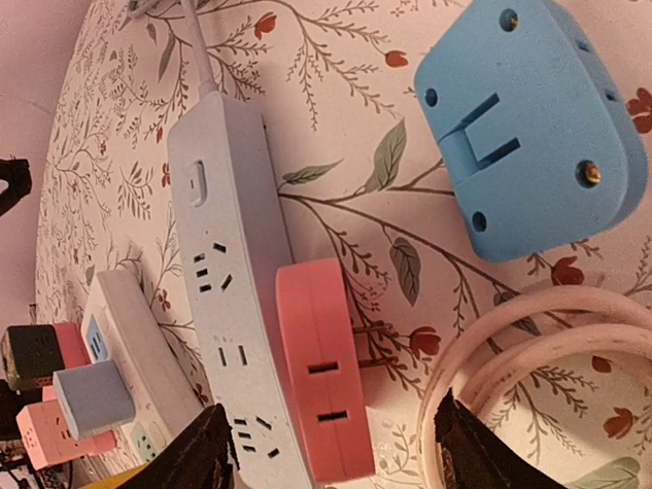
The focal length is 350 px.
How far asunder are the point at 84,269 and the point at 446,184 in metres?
0.335

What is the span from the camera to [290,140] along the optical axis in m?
0.146

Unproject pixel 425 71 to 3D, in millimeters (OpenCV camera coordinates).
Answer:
(30, -52, 94)

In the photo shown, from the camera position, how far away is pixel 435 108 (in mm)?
96

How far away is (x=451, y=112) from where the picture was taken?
90 mm

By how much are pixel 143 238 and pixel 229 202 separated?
4.95 inches

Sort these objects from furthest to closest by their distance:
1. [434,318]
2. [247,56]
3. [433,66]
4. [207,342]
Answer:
[247,56], [207,342], [434,318], [433,66]

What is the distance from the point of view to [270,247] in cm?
13.2

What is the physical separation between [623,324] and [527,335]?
3.3cm

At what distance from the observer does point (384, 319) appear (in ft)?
0.409

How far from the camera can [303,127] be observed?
0.143 m

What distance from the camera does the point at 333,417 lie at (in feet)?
0.257

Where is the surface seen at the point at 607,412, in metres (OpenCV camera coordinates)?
(0.092, 0.055, 0.080)

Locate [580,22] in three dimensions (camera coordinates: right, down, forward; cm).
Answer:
(8.6, -7.5, 8.0)

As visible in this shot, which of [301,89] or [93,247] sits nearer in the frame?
[301,89]

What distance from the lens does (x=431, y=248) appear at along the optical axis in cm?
11.5

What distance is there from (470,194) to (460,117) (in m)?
0.021

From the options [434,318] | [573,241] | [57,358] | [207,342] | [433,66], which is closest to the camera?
[573,241]

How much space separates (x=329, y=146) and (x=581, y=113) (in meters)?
0.096

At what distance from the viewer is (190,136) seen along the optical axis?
0.466ft

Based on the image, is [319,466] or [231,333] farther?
[231,333]

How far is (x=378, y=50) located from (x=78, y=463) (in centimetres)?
68.5
